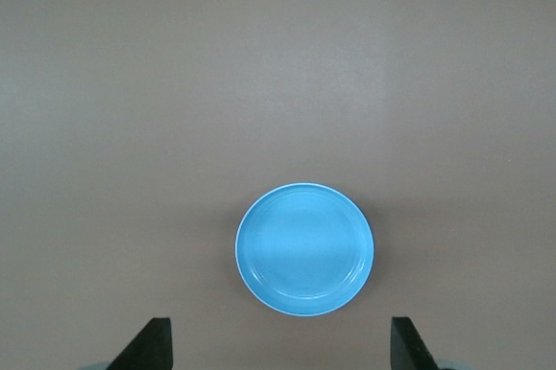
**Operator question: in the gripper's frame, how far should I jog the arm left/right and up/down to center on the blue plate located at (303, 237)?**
0.7 centimetres to the right, 4.9 centimetres down

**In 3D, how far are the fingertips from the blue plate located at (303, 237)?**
Around 38.4 centimetres

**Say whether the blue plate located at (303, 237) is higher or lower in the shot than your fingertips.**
Higher

